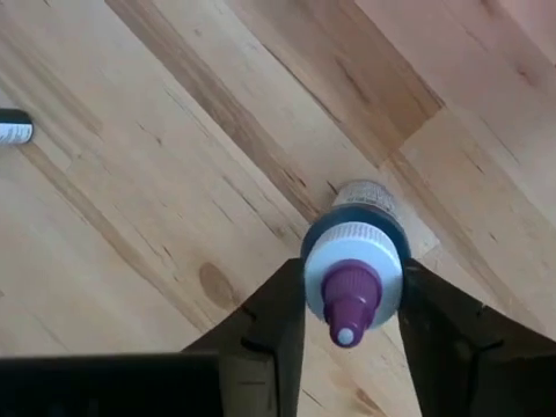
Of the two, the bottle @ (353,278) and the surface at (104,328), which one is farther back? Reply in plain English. Ranking the bottle @ (353,278) and the surface at (104,328) by depth, the farther comes out as the surface at (104,328).
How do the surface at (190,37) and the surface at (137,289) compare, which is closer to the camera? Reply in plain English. In the depth comparison of the surface at (190,37) and the surface at (137,289), the closer one is the surface at (190,37).
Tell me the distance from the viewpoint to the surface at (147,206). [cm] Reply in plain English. The distance from the camera to the surface at (147,206) comes out to 21.9 centimeters.
